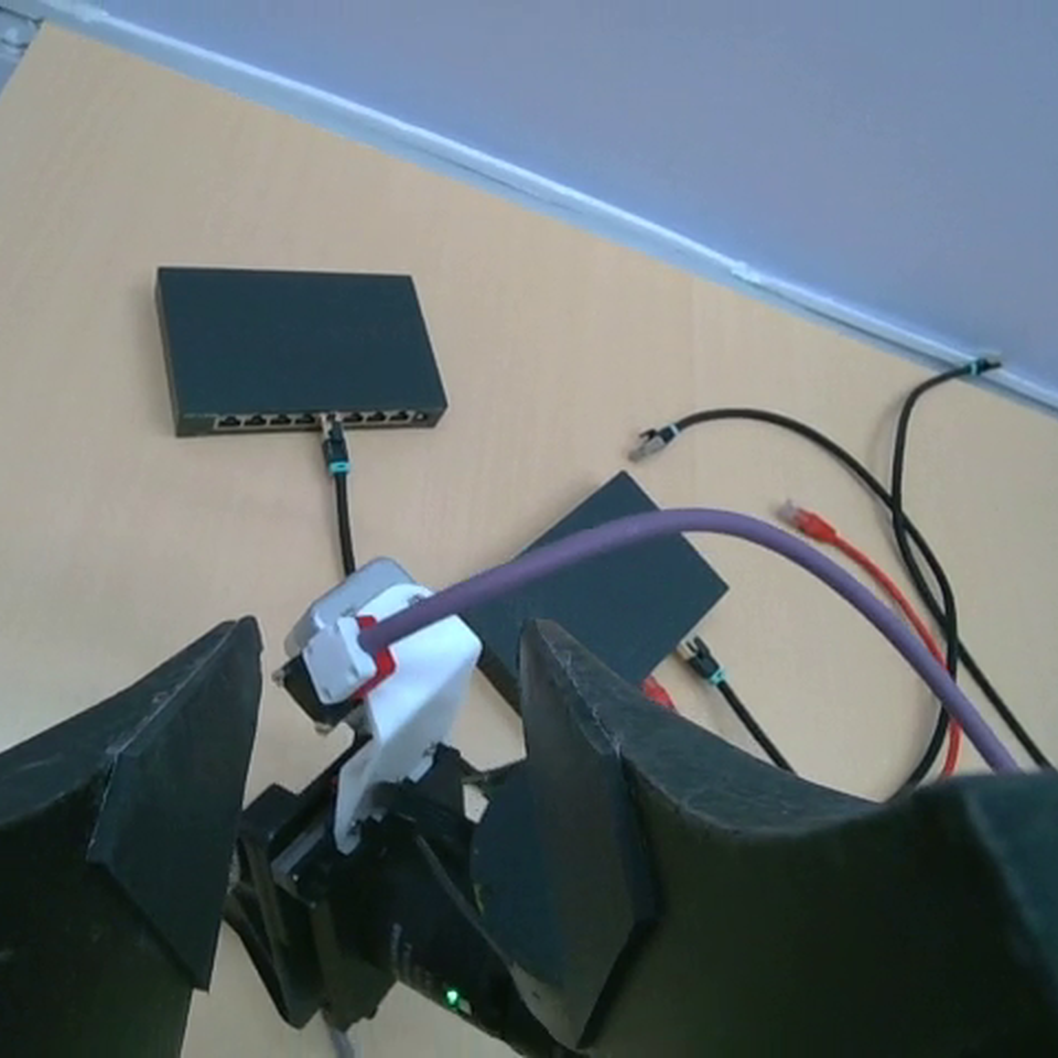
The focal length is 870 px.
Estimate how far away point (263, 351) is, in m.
0.49
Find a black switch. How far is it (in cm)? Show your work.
Pixel: (298, 351)
Endpoints: (163, 352), (430, 341)
Span in the image = sqrt((430 - 163)^2 + (352 - 341)^2) = 267 px
Real span ≈ 15.9 cm
Depth = focal length * real span / span in the image = 870 * 15.9 / 267 = 51.8 cm
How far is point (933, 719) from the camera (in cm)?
56.9
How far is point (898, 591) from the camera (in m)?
0.61
